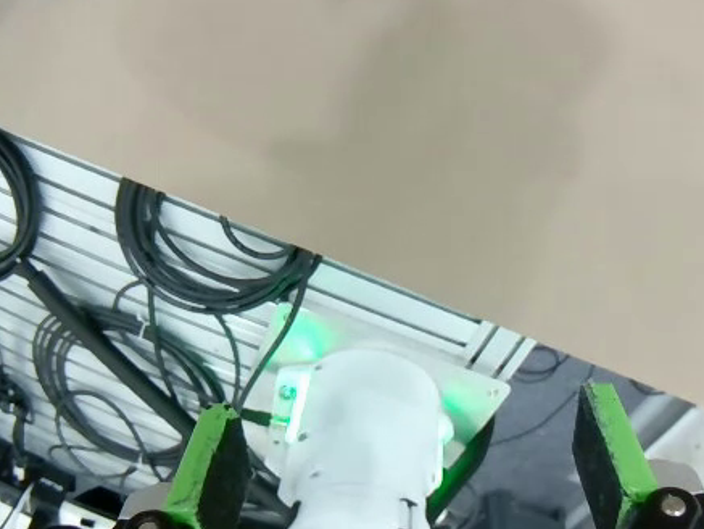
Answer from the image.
### Using depth, how far is point <604, 24> from point <608, 31> (millimeters)?
4

### In this picture, how far from the camera is point <53, 65> (millimeters)?
288

### What's the range from the camera to point <150, 104> (millimeters)?
298

### Need the closer of point <608, 31> and point <253, 99> to the camera.
point <608, 31>

### Report the depth value at point <604, 24>. (in millimeters)
252

